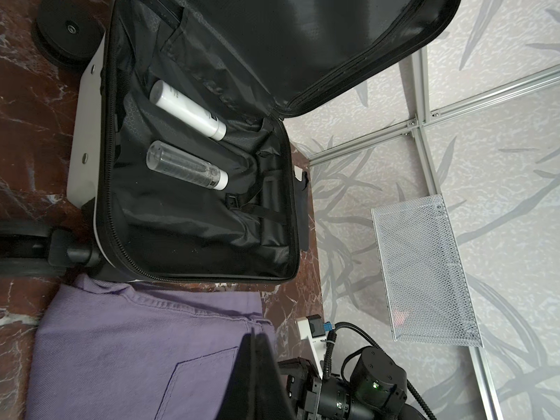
(1) Could you work out the full three-part move from my fingertips to the luggage at [260, 60], in cm?
Solution: right: 1.4 cm, then up: 12.2 cm, then forward: 42.5 cm
(2) Distance the end effector must still advance to come level with the white tube at [166, 98], in cm?
Solution: about 33.3 cm
(3) Operator question: how far should I jog the arm left/right and up/down to center on the white tube at [166, 98], in cm?
Solution: left: 13.0 cm, then up: 7.0 cm
